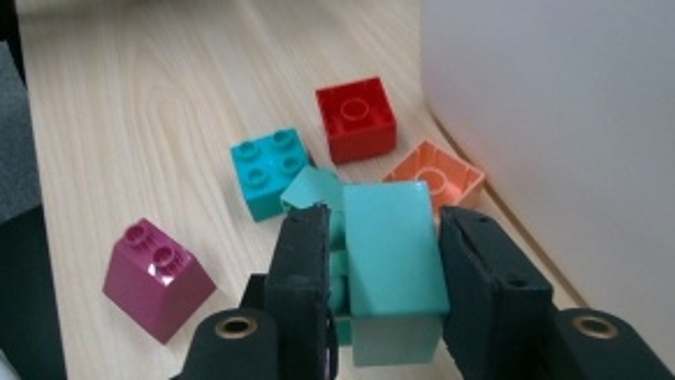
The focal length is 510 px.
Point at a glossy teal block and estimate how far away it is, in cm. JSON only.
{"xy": [270, 161], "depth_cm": 22.4}
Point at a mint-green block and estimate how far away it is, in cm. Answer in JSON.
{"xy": [397, 288], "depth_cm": 9.4}
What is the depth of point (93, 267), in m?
0.224
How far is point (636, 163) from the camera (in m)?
0.127
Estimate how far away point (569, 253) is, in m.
0.179
